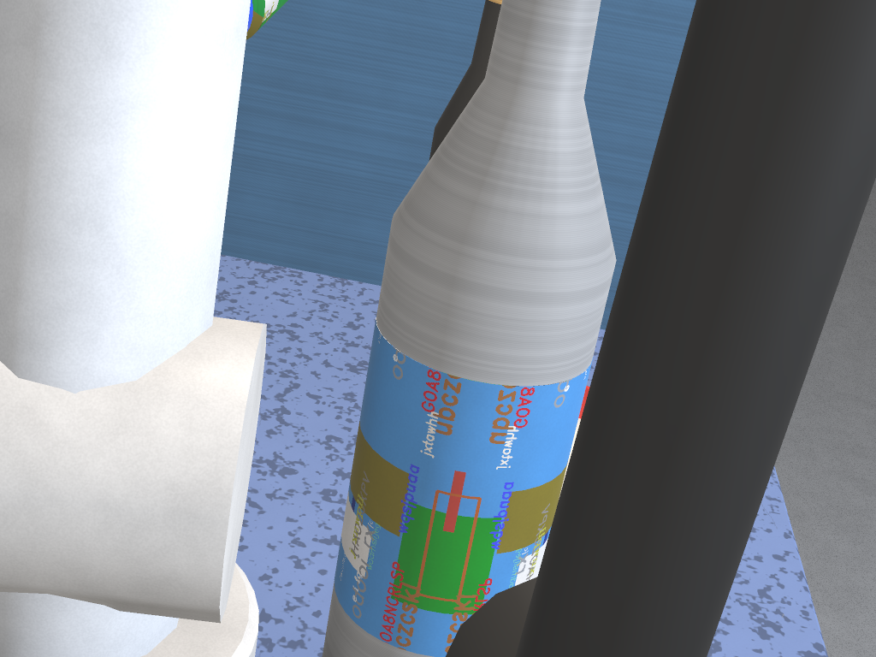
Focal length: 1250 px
Q: Is the surface at <364, 395> or is the surface at <16, 9> the farther one from the camera?
A: surface at <364, 395>
Q: Camera-to-surface at <868, 368> range? (in cm) Just the number.
A: 283.8
Q: Can you see whether the surface at <93, 65> or the surface at <472, 73> is farther from the camera?
A: surface at <472, 73>
Q: How much is the distance from the surface at <93, 65> to the surface at <868, 368>? (in cm) Just the number.
A: 271.6
Q: How far off is the surface at <472, 73> from the surface at <16, 9>? (in cm) Just the number.
A: 36.3
Q: What's the camera's distance to the surface at <547, 255>? (in cm) Just the number.
A: 38.4
Q: How far from the camera would you say the surface at <332, 52> is? (in cm) Just the number.
A: 102.2
